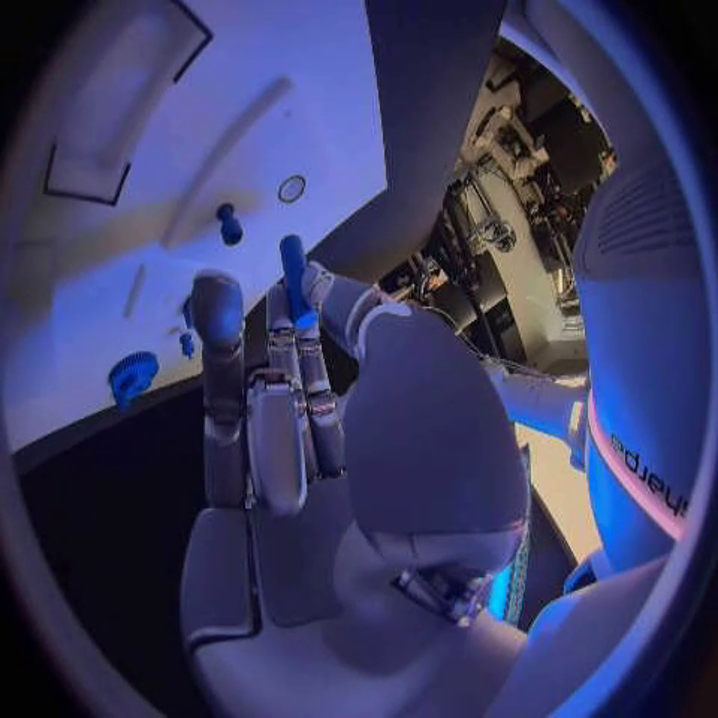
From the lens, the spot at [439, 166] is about 22.3 cm away.
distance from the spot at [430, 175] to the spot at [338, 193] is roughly 16.1 cm
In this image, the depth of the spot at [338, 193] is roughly 17.7 cm.
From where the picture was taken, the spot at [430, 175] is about 23.6 cm away.
